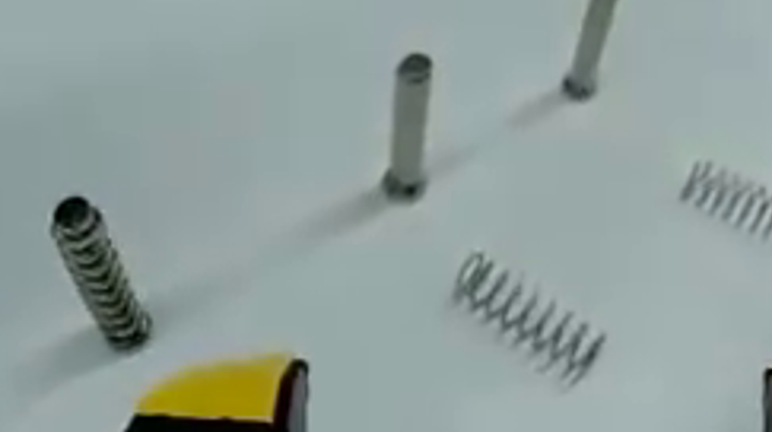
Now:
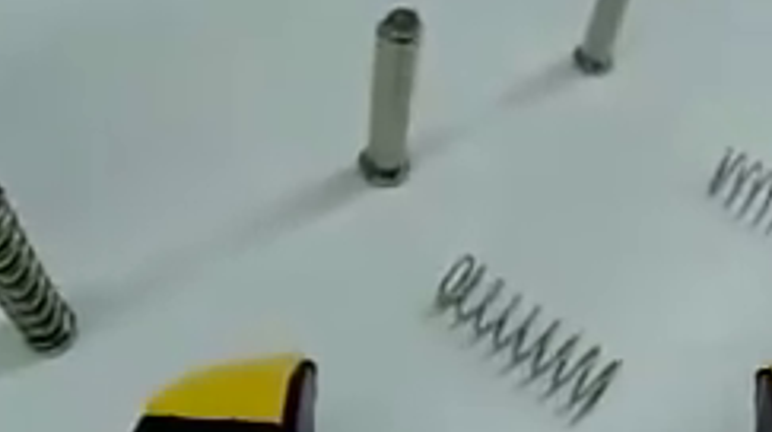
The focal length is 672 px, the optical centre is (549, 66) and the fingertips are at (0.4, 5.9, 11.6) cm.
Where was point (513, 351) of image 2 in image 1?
[518, 329]
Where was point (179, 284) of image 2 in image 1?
[234, 290]
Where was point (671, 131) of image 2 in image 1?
[651, 150]
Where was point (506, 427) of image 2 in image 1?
[515, 393]
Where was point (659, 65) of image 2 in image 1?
[639, 90]
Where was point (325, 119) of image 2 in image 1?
[350, 147]
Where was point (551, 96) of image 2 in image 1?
[545, 120]
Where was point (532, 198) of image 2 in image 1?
[531, 207]
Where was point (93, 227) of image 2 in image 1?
[148, 244]
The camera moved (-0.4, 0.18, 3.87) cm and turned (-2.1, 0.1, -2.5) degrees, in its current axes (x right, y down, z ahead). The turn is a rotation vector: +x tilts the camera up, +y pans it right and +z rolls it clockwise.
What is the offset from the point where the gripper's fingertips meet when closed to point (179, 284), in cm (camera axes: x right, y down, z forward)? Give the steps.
In image 1: (234, 290)
Lens distortion: too large to triangulate
Depth ≈ 15.6 cm
Right of the camera ≈ -10.1 cm
Down from the camera ≈ 5.9 cm
From the fingertips = (right, down, depth) − fingertips = (-10.1, 5.9, 15.6) − (0.4, 5.9, 11.6) = (-10.5, 0.0, 4.0) cm
Would closing now pinch that exact spot? no
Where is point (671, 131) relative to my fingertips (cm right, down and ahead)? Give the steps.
In image 1: (651, 150)
Lens distortion: small
Corrected for the turn = (651, 150) rotated by (2.1, -0.1, 2.5) degrees = (646, 129)
Shift in x = 646 − 671 = -25 px
Pixels from centre = 646 − 549 = 97 px
Depth = (focal length × move right − pixels from centre × move ahead) ÷ shift = (672 × (-0.4) − 97 × 3.87) ÷ (-25) = (-268.8 − 375.39) ÷ (-25) = -644.19 ÷ (-25) = 25.8 cm
Right of the camera ≈ 4.8 cm
Down from the camera ≈ 2.6 cm
From the fingertips = (right, down, depth) − fingertips = (4.8, 2.6, 25.8) − (0.4, 5.9, 11.6) = (4.4, -3.3, 14.2) cm
Would closing now pinch that exact spot? no
